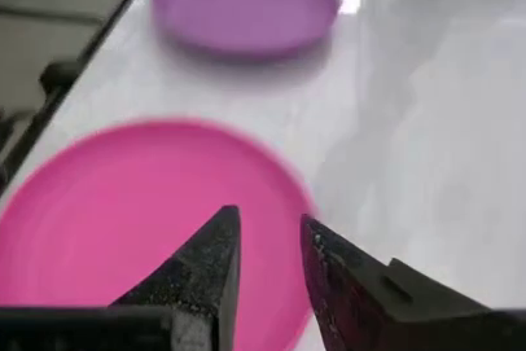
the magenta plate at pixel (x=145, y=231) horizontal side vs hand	left
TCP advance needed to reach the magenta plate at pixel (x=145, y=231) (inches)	5.6
